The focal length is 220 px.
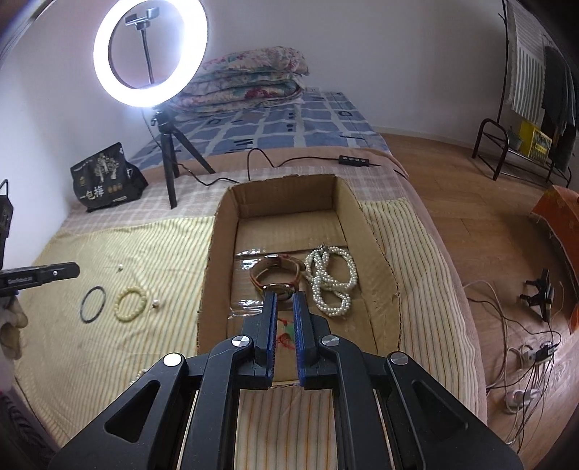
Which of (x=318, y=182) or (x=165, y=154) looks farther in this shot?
(x=165, y=154)

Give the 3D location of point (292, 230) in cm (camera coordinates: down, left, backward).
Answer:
(-1.4, -1.1, -32.0)

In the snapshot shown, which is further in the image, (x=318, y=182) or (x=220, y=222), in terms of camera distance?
(x=318, y=182)

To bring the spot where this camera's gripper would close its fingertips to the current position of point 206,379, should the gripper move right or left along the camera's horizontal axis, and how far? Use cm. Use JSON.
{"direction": "left", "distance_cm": 2.4}

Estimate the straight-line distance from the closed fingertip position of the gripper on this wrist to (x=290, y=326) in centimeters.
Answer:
10.9

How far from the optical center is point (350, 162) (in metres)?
0.453

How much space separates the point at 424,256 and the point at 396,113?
5.068 ft

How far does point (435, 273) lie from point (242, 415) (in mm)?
283

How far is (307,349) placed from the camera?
7.2cm

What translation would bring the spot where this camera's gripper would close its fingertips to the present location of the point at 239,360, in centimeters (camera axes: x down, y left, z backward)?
(0.5, 1.7, 6.1)

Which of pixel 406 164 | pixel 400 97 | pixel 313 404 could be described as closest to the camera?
pixel 313 404

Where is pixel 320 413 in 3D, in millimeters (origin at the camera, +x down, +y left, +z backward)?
(163, -33, -162)

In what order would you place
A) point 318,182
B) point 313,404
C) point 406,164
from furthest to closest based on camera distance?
point 406,164
point 318,182
point 313,404

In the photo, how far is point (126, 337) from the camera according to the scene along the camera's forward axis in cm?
22.2

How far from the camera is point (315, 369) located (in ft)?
0.216

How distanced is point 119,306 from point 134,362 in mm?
97

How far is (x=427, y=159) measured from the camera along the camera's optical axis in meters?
1.142

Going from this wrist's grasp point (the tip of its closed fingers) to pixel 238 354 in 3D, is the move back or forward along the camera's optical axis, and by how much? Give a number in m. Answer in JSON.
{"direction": "back", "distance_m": 0.061}

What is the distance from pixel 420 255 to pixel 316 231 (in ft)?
0.502

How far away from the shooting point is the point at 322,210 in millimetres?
343

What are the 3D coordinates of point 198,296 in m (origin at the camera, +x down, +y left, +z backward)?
(0.071, 0.109, -0.263)

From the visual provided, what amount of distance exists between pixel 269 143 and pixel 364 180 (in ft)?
1.083

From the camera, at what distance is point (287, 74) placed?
0.827 m

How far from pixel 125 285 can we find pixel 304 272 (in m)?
0.276

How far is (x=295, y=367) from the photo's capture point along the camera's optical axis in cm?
19.1

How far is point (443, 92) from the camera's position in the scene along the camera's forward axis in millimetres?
1061

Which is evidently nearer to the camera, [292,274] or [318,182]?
[292,274]
